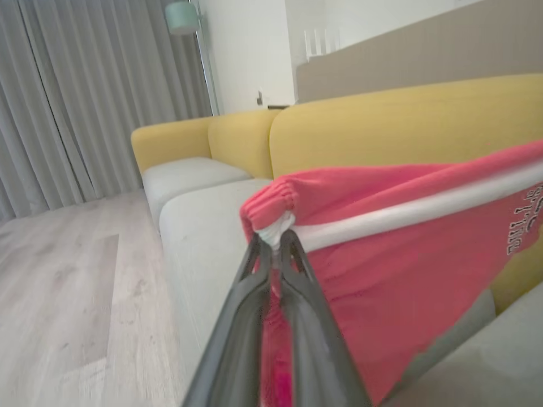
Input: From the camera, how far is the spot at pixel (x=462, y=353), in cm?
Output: approx. 34.7 centimeters
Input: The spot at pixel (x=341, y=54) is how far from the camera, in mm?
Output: approx. 1266 millimeters
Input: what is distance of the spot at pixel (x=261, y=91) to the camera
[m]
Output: approx. 2.040 meters
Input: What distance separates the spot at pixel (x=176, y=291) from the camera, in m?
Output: approx. 0.638 meters
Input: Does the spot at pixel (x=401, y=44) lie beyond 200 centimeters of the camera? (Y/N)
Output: N
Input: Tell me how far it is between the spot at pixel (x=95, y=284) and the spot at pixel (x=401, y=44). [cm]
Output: approx. 164.4 centimeters
